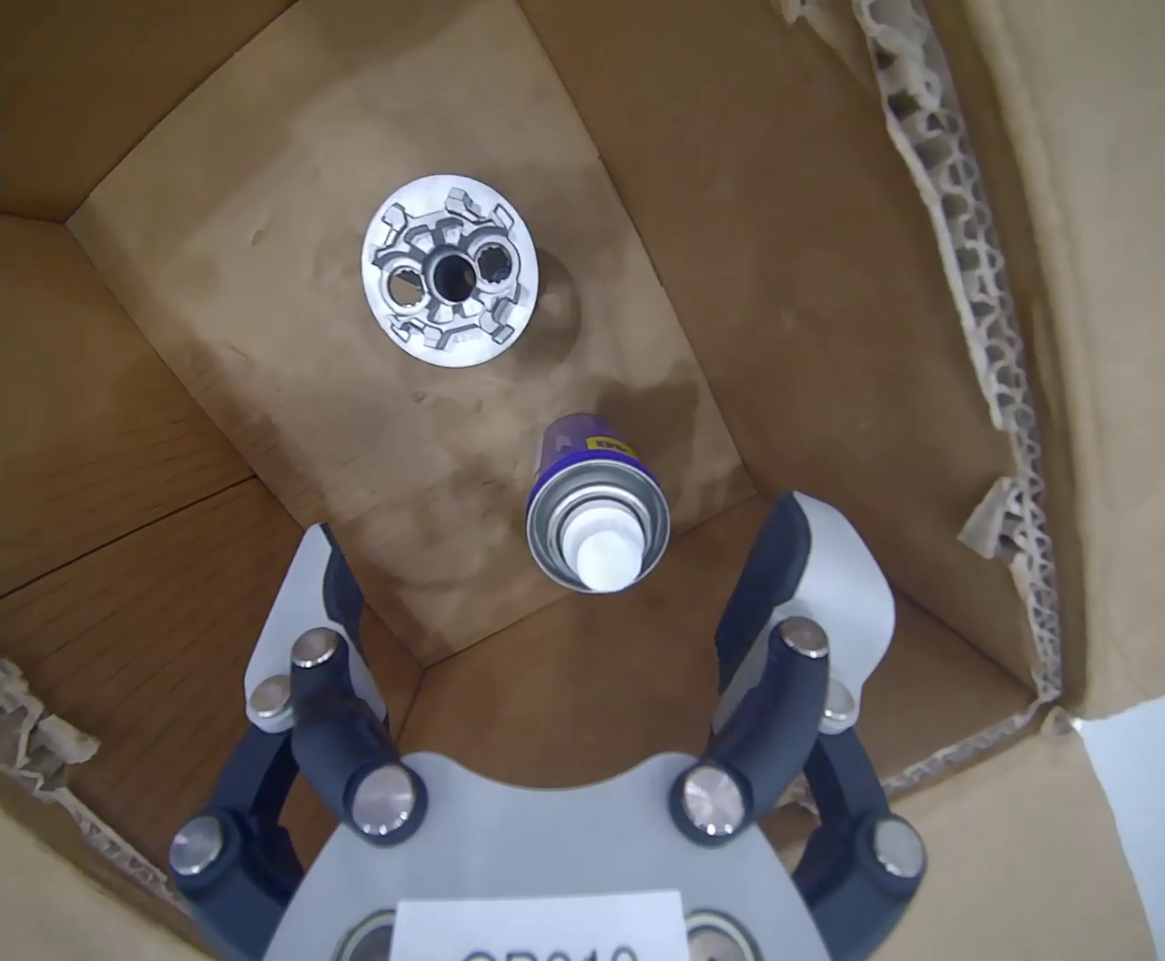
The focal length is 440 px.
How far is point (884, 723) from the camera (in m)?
0.108
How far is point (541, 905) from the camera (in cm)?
4.7
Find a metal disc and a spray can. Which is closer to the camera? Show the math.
Metal disc: at (450, 271), depth ≈ 14.4 cm
Spray can: at (589, 492), depth ≈ 12.1 cm
Comparison: 12.1 < 14.4
Closer to the camera: spray can
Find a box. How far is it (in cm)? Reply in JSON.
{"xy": [136, 440], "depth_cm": 17.1}
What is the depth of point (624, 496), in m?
0.122
